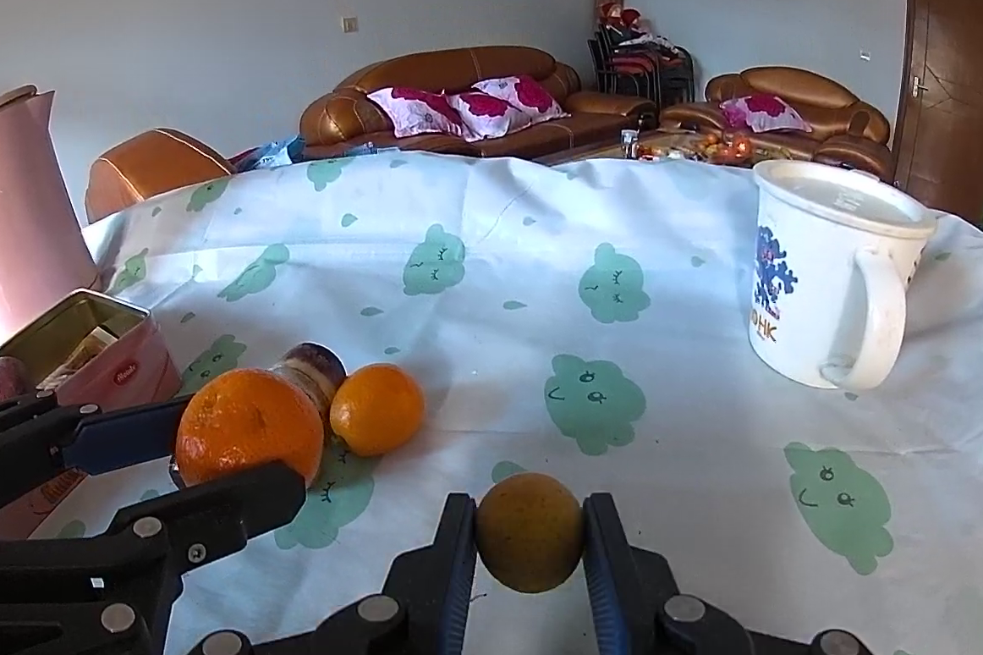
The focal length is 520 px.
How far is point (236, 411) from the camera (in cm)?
12.7
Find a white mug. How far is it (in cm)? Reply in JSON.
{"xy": [840, 237], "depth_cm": 18.5}
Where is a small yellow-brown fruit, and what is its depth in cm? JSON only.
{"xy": [529, 524], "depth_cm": 10.6}
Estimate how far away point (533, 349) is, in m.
0.26
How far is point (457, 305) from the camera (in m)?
0.31
